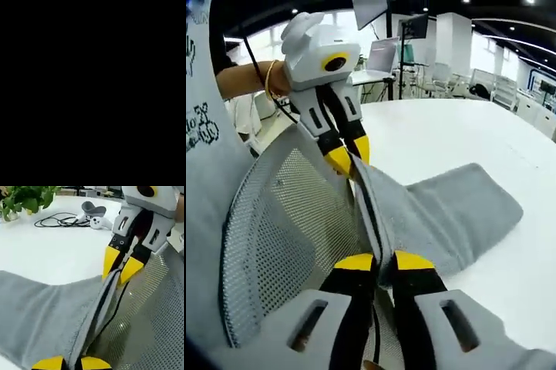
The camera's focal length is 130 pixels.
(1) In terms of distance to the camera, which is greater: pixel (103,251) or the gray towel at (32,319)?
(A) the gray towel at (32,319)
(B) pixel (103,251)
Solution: (B) pixel (103,251)
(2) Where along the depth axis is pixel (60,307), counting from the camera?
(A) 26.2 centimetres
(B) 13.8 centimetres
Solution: (A) 26.2 centimetres
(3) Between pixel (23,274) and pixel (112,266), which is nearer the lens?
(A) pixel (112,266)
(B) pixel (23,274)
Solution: (A) pixel (112,266)
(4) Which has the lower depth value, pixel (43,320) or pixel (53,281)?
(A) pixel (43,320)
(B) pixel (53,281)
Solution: (A) pixel (43,320)
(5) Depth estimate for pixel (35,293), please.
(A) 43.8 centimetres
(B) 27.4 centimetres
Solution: (B) 27.4 centimetres
